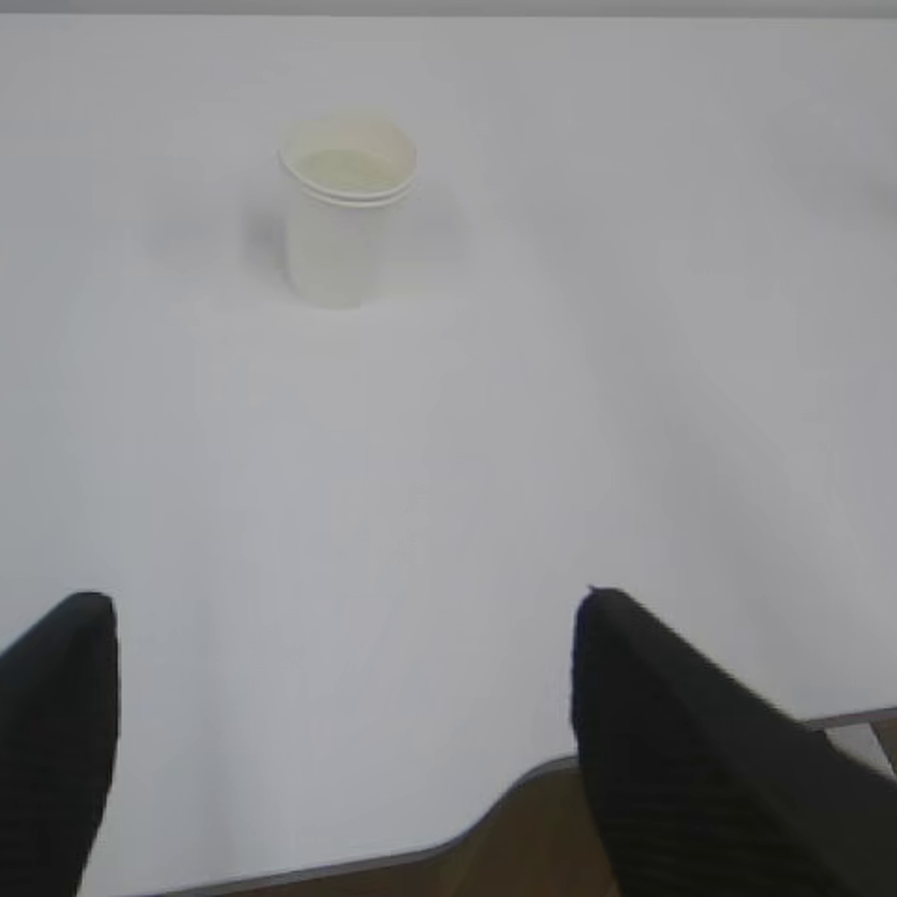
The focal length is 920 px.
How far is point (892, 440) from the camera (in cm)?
47.4
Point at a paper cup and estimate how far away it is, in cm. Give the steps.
Pixel: (344, 163)
Edges: (348, 116), (348, 307)
Apparent span = 307 - 116 = 191 px
Physical span: about 9.8 cm
Distance = focal length * physical span / apparent span = 920 * 9.8 / 191 = 47.2 cm
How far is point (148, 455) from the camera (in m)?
0.432
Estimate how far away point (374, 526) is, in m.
0.417
